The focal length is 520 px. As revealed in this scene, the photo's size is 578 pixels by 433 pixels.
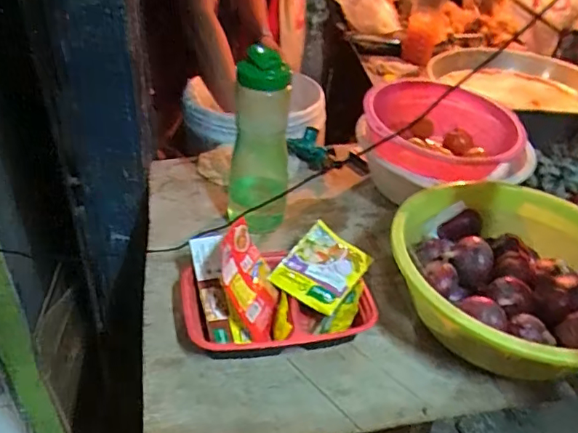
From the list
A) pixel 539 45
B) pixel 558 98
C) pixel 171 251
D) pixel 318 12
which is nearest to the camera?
pixel 171 251

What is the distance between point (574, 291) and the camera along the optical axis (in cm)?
58.0

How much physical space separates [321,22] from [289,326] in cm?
179.2

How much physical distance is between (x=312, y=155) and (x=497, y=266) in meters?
0.394

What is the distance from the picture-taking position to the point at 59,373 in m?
1.218

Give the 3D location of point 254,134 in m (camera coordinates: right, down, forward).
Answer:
(-0.046, -0.111, 0.699)

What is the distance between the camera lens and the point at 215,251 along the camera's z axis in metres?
0.637

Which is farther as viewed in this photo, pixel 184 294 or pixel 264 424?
pixel 184 294

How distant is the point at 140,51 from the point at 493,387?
73.8 cm

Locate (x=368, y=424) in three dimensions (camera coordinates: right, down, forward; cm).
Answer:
(8.1, 21.3, 53.8)

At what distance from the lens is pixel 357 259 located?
0.664 metres

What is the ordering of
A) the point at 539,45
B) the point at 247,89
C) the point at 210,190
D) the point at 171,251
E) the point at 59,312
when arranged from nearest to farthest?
1. the point at 247,89
2. the point at 171,251
3. the point at 210,190
4. the point at 59,312
5. the point at 539,45

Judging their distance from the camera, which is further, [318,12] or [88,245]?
[318,12]

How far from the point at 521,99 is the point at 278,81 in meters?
0.868

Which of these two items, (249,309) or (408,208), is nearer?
(249,309)

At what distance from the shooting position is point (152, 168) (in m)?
0.901

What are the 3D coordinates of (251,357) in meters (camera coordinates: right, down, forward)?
(-0.043, 0.160, 0.593)

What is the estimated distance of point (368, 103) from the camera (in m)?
0.793

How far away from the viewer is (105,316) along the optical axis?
1.131m

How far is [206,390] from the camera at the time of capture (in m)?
0.553

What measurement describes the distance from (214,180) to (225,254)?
320mm

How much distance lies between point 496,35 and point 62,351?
156.2 centimetres

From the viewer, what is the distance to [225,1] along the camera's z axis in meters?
1.207
